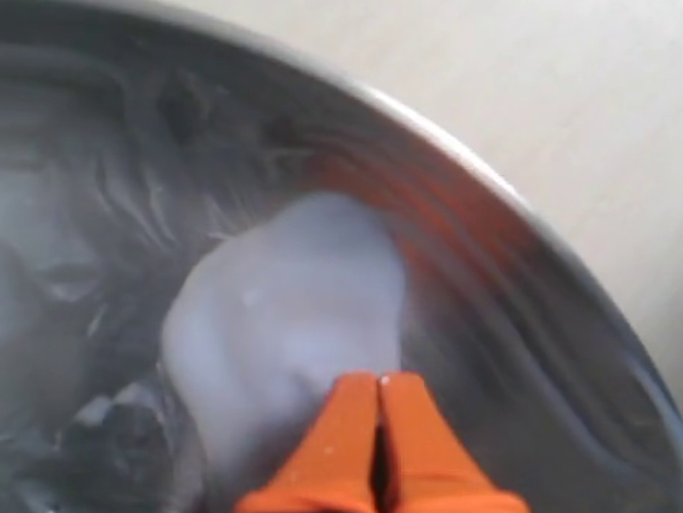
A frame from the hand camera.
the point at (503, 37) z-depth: 5 in
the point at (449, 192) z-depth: 5 in
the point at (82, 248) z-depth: 5 in
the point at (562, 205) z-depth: 5 in
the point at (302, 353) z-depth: 5 in
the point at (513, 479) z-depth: 5 in
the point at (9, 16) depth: 4 in
